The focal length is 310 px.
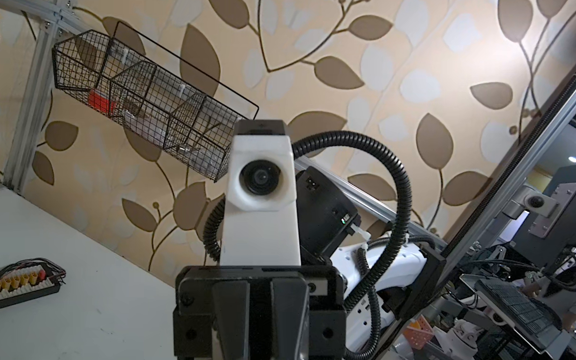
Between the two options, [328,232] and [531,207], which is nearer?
[328,232]

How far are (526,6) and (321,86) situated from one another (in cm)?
40.0

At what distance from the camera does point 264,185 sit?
0.167 meters

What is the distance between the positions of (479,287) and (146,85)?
823 millimetres

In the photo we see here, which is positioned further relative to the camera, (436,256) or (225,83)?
(225,83)

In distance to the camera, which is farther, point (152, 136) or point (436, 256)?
point (152, 136)

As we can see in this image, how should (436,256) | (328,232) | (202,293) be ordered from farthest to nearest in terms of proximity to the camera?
(436,256), (328,232), (202,293)

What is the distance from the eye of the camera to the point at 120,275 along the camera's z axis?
2.218 feet

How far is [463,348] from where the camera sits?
1209 mm

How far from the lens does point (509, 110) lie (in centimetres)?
69.2

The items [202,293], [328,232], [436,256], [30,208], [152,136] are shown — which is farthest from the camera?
[30,208]

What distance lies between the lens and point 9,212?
65.4 cm

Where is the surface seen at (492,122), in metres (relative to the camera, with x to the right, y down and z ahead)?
(0.424, -0.108, 0.699)

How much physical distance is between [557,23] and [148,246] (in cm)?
99.7

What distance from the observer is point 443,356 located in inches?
46.07

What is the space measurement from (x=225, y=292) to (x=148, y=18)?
726 millimetres

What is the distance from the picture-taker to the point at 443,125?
2.317 ft

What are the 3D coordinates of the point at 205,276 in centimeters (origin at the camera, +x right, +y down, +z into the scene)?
(-4.7, 5.1, 17.1)

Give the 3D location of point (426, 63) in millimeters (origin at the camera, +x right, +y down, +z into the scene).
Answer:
(280, -220, 685)

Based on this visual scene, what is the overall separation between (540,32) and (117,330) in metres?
0.973

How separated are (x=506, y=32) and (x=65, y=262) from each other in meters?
0.998

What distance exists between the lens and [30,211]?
0.689 meters

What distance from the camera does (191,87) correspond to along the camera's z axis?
684 mm
